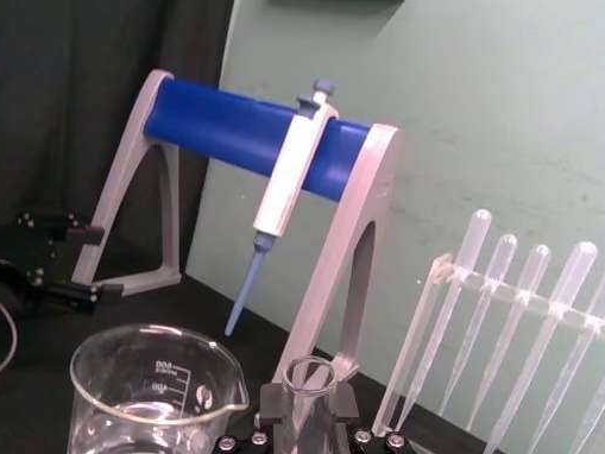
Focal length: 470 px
- the surface at x=83, y=43 vs the surface at x=199, y=429, which is further away
Answer in a sentence.
- Between the surface at x=199, y=429 and the surface at x=83, y=43, the one that lies farther from the camera is the surface at x=83, y=43.
- the surface at x=348, y=159 vs the surface at x=521, y=248, which is further away
Answer in a sentence.
- Between the surface at x=521, y=248 and the surface at x=348, y=159, the one that lies farther from the camera is the surface at x=521, y=248.
- the surface at x=350, y=108 vs the surface at x=562, y=90, which is further away
Answer in a sentence.
- Between the surface at x=562, y=90 and the surface at x=350, y=108, the one that lies farther from the camera is the surface at x=350, y=108.
- Guess how far the surface at x=170, y=396 is from the lens. Measure in mm. Answer in a sentence.
- The camera depth at the surface at x=170, y=396 is 308 millimetres.
- Between the surface at x=348, y=159 and the surface at x=562, y=90, what's the distance, in mm? Answer in a sentence.
- A string stretched from the surface at x=348, y=159 to the surface at x=562, y=90 would measure 440 millimetres.
- If you stretched a string from the surface at x=521, y=248 straight to the surface at x=170, y=396, how long would it be, in mm? Answer in a sentence.
- Between the surface at x=521, y=248 and the surface at x=170, y=396, the distance is 597 millimetres.
